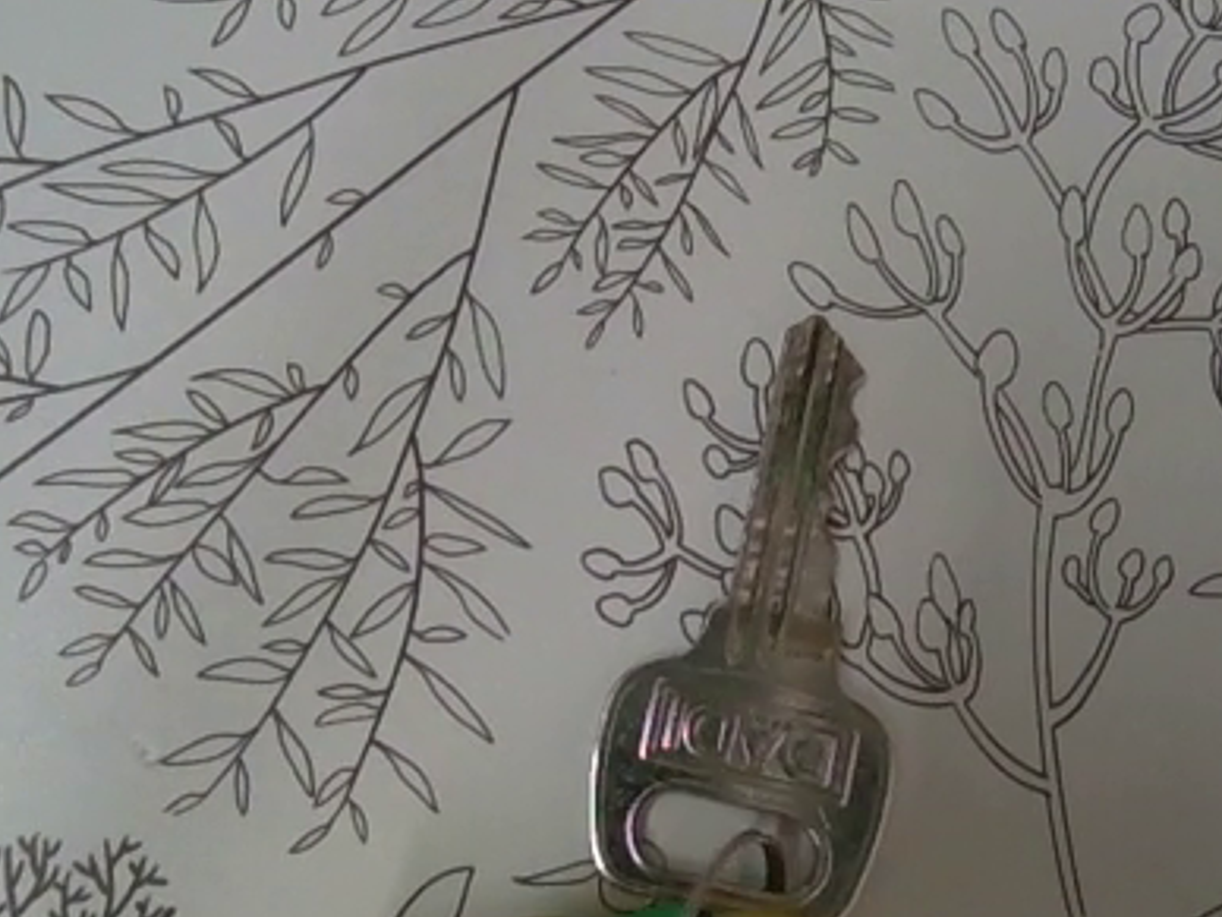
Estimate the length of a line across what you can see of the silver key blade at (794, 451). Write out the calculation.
Physical size ≈ 3.2 cm
Opposite edges: (773, 661), (808, 319)
Size in the image = √((808 − 773)² + (661 − 319)²) = 344 px
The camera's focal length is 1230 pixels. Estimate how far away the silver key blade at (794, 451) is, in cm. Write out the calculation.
Distance from the camera = focal length × physical size ÷ size in the image = 1230 × 3.2 ÷ 344 = 11.4 cm
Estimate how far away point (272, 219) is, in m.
0.106
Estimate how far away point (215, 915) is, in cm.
9.5
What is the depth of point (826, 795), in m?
0.106
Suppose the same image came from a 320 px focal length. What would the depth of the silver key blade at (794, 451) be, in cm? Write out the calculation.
Distance from the camera = focal length × physical size ÷ size in the image = 320 × 3.2 ÷ 344 = 3.0 cm
